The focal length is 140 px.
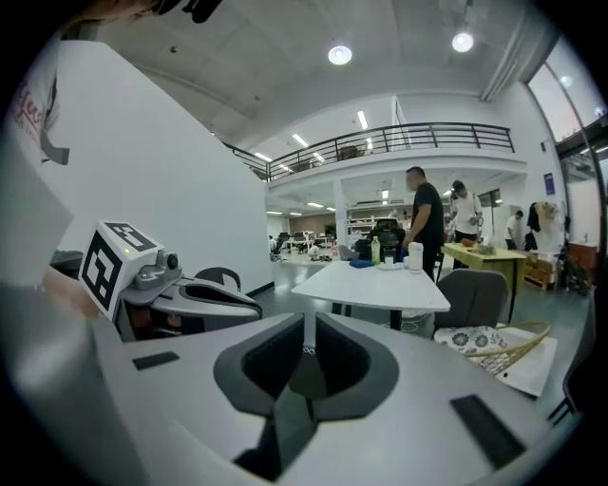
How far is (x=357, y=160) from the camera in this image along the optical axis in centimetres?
316.3

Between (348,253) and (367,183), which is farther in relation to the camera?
(367,183)

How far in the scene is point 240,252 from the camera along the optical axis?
6.714 ft

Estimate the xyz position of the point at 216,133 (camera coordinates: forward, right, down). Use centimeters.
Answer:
(483.8, -408.2, -494.3)

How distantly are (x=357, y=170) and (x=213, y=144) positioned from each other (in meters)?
3.145

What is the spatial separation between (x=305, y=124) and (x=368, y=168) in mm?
3563

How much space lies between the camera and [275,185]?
451.2 cm

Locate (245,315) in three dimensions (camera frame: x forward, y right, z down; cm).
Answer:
(11.6, -5.6, 6.6)

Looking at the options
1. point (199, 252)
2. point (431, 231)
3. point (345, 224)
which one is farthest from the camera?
point (345, 224)

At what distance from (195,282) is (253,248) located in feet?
7.545

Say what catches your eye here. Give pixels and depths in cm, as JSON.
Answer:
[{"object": "table", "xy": [375, 284], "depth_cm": 68.2}]

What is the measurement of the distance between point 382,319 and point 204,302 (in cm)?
189.3

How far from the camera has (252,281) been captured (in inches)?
87.41

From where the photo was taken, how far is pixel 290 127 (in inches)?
167.67

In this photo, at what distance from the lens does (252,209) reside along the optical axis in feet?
7.670

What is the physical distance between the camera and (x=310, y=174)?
3.852m

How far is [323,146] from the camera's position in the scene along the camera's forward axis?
4021mm

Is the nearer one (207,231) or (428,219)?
(428,219)
